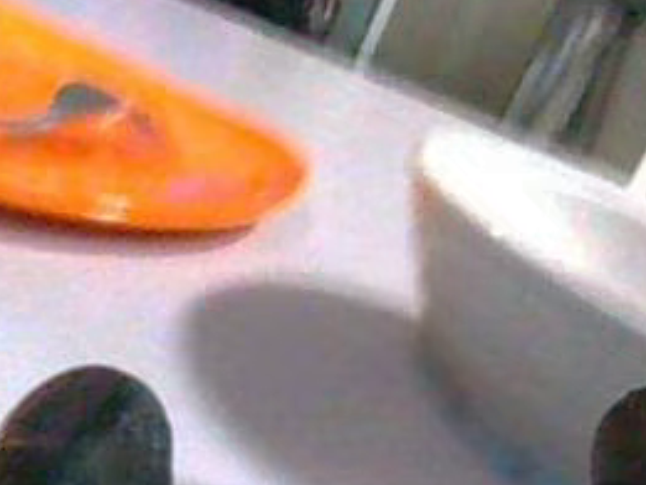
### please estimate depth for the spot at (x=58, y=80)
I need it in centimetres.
About 43.0 cm

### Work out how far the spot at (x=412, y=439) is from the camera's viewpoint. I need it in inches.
About 10.7 in

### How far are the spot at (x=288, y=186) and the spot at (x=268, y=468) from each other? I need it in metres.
About 0.187 m

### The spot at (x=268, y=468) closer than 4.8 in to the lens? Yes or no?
No

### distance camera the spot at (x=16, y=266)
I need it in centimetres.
About 26.8 cm

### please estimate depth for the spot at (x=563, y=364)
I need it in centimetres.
About 21.8 cm

